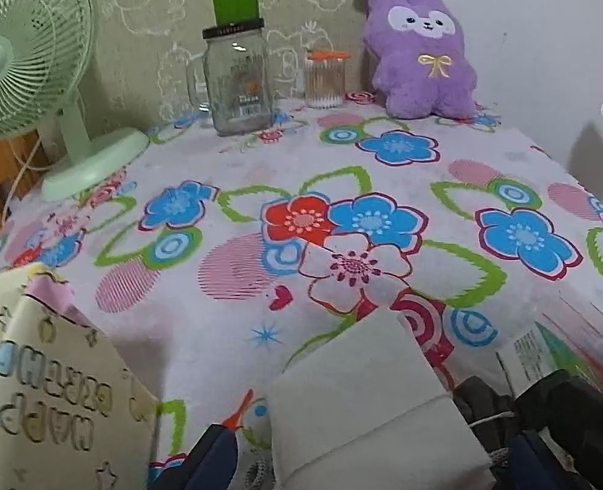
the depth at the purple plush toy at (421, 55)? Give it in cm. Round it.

41cm

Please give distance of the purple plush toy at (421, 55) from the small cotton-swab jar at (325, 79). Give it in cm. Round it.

13cm

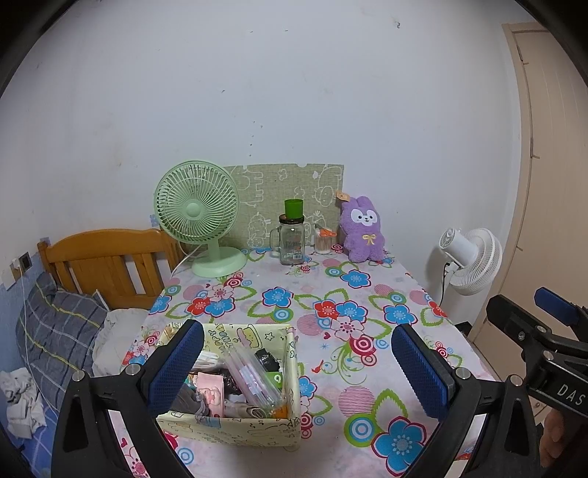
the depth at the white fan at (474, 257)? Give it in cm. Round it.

67cm

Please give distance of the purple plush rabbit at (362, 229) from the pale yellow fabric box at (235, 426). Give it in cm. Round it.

62cm

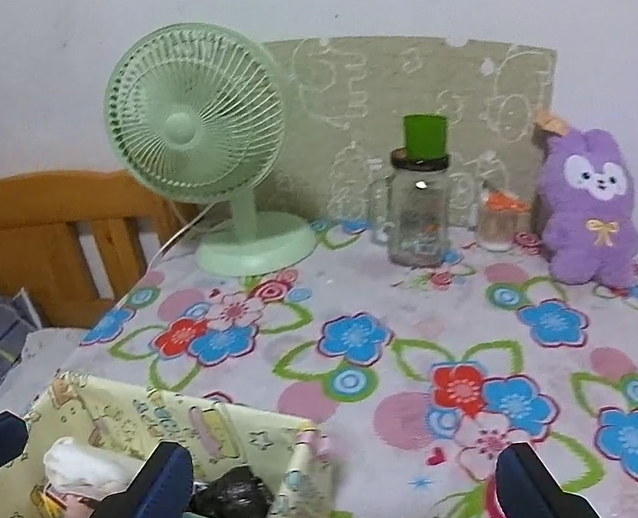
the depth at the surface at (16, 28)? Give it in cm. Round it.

66cm

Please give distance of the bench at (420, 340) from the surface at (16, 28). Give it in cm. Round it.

91cm

